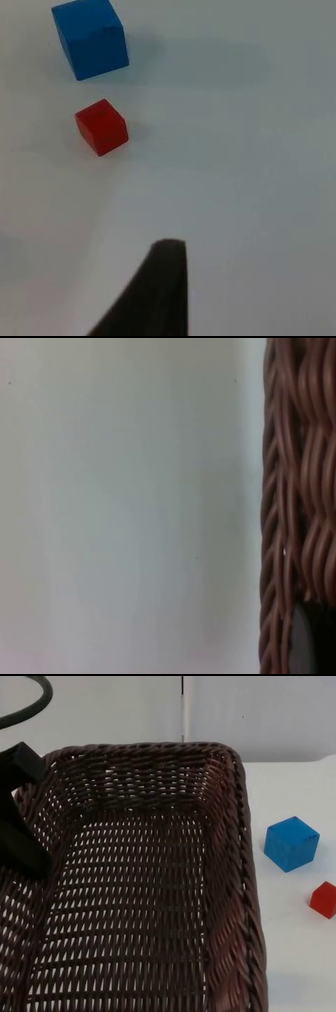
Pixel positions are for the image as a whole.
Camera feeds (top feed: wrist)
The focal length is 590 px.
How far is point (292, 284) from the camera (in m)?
0.403
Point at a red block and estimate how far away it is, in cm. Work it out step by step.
Position in the image: (101, 126)
Endpoints: (90, 105), (115, 149)
Apparent size = sqrt((115 - 90)**2 + (149 - 105)**2) = 51 px
Actual size ~ 4.0 cm
Distance = focal length * actual size / apparent size = 590 * 4.0 / 51 = 46.3 cm
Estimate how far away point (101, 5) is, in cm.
51.6
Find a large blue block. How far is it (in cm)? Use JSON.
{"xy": [91, 35], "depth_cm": 49.5}
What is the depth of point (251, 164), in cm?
46.8
